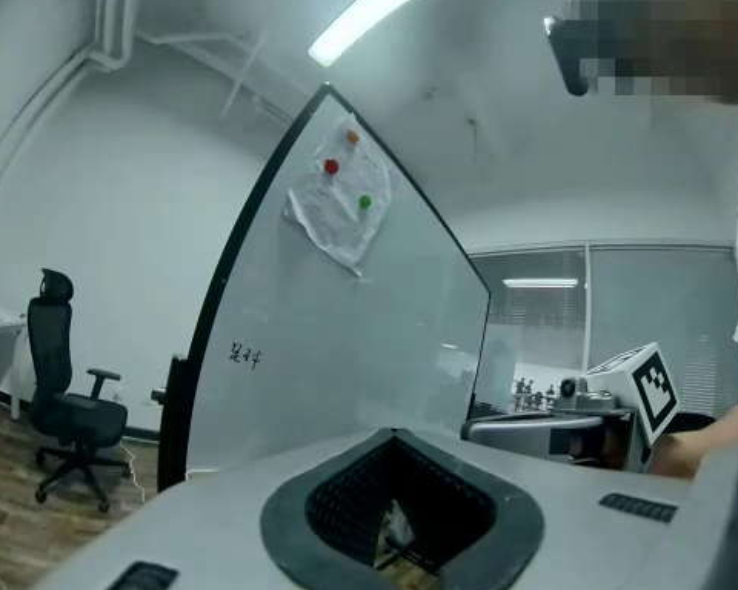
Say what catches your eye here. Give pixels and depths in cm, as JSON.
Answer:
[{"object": "whiteboard", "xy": [346, 367], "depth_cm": 46.5}]

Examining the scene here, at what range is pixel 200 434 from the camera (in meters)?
0.264

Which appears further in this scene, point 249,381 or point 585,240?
point 585,240

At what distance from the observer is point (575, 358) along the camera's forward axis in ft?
4.028

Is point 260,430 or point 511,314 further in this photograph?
point 511,314

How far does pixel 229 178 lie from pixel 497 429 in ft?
8.442

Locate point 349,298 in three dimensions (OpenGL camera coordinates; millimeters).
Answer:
(-39, -8, -472)

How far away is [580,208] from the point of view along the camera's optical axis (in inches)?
58.38

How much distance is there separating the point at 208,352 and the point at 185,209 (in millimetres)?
2111

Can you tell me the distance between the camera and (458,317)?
2.873ft

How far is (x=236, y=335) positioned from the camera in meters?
0.315

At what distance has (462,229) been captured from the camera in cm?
223.7

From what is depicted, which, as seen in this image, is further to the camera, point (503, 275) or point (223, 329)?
point (503, 275)

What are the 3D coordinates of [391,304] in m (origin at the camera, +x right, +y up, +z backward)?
(0.054, -0.024, -0.566)

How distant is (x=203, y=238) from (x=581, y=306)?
3.077 metres

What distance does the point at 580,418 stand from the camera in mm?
116

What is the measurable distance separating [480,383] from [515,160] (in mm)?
2312

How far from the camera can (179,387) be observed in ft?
0.816
